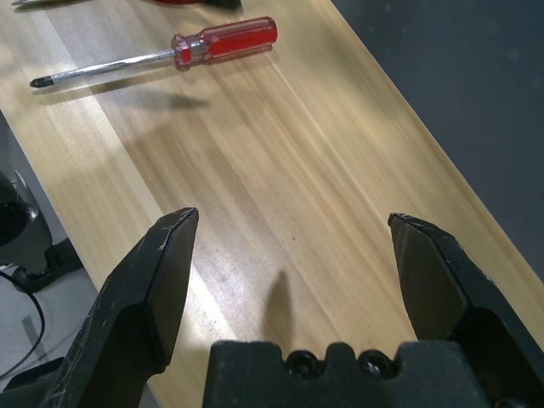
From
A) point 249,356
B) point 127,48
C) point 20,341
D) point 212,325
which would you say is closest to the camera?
point 249,356

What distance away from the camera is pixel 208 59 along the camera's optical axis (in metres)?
0.266

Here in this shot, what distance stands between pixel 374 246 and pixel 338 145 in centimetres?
8.3

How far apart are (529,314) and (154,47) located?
357 mm

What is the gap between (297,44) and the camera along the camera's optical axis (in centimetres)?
29.3

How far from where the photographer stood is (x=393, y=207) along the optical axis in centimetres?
25.9

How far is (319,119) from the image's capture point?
0.889 feet

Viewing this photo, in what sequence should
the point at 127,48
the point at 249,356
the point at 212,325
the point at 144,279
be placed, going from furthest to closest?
the point at 127,48 > the point at 212,325 > the point at 144,279 > the point at 249,356

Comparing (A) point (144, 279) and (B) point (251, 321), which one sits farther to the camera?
(B) point (251, 321)

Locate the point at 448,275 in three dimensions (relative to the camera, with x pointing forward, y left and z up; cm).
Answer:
(8.6, -4.7, -1.9)

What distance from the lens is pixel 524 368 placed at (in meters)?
0.066

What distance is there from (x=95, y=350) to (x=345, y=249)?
19.3 cm

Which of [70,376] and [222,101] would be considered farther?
[222,101]

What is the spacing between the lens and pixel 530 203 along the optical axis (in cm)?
25.6

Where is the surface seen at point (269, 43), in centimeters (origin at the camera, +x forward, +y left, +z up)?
(28.2, -0.3, 13.3)

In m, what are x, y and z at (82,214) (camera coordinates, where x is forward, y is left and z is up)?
(0.204, 0.113, -0.008)

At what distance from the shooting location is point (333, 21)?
0.314m

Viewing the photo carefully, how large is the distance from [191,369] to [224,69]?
0.214 metres

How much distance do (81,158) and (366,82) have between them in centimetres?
23.7

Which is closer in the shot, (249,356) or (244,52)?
(249,356)

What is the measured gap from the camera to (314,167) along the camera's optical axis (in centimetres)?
25.4

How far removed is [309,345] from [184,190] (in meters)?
0.128

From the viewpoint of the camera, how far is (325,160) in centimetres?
25.9
